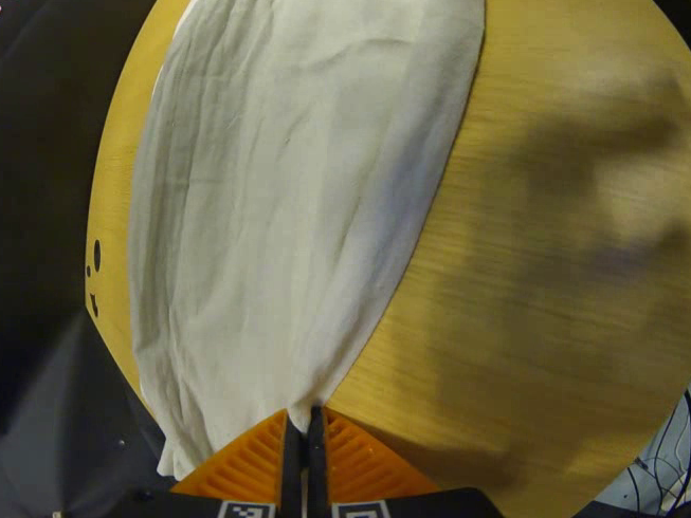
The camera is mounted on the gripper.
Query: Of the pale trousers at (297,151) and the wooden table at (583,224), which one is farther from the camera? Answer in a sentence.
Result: Ranking the wooden table at (583,224) and the pale trousers at (297,151) by depth, the farther comes out as the pale trousers.
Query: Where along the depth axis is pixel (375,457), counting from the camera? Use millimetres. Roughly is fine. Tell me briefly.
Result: Pixel (375,457) is at a depth of 88 mm.
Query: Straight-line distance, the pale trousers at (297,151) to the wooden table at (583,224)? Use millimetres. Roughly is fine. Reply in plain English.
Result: Straight-line distance, the pale trousers at (297,151) to the wooden table at (583,224): 111 mm.
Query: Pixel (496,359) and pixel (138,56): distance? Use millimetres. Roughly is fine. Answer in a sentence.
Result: The actual distance between pixel (496,359) and pixel (138,56) is close to 690 mm.
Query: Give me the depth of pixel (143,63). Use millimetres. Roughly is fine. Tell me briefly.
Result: Pixel (143,63) is at a depth of 384 mm.
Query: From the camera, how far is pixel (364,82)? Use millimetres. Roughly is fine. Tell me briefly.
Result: From the lens, pixel (364,82) is about 110 mm away.
